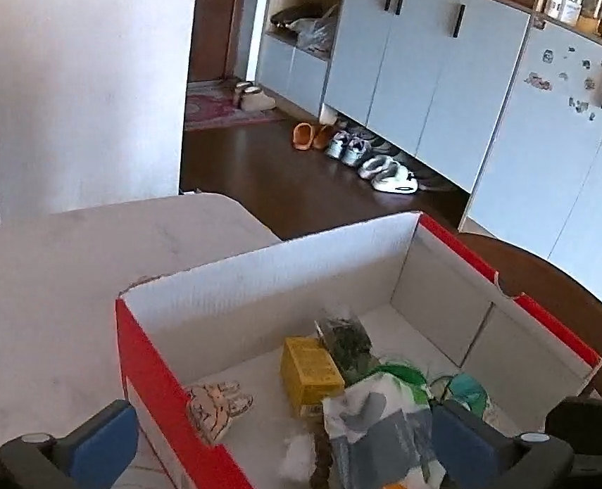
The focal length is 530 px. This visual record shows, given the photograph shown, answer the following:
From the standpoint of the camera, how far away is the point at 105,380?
1.257 feet

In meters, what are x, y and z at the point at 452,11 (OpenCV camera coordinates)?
(0.617, -0.956, 1.945)

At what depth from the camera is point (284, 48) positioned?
2.830 metres

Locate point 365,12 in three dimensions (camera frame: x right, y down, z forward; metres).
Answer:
(0.307, -1.097, 2.306)

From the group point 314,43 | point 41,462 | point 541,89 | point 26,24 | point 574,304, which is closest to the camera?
point 41,462

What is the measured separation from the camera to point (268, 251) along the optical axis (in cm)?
37.5

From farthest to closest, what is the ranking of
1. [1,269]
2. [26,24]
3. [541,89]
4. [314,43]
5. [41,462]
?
1. [314,43]
2. [541,89]
3. [26,24]
4. [1,269]
5. [41,462]

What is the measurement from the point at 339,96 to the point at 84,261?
228.8cm

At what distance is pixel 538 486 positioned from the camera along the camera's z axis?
7.5cm

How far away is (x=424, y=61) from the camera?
6.974ft

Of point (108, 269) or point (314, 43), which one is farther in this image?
point (314, 43)

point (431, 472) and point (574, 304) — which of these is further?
point (574, 304)

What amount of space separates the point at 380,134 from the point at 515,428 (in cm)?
215.8

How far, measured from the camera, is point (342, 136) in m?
2.560

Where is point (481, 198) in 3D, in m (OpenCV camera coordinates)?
(0.736, -0.197, 2.071)

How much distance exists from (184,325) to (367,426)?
0.469ft

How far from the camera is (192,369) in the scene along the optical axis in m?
0.388

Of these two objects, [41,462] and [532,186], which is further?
[532,186]

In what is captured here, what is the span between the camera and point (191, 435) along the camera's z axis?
0.260 meters

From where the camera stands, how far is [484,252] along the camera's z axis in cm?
62.8

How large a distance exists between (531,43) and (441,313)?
1.650m

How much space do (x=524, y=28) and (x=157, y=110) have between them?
4.415ft

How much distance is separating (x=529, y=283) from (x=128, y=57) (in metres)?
1.030
